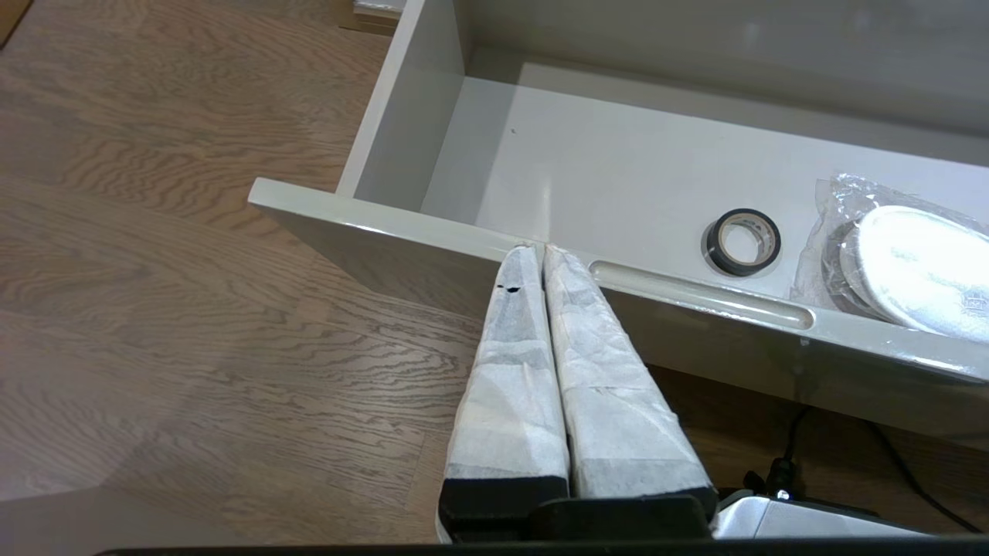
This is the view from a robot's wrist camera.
Prompt: xyz of the small black tape roll relative to the camera, in centimeters, axes x right, y down, z forward.
Response: (25.0, -6.5, 49.2)

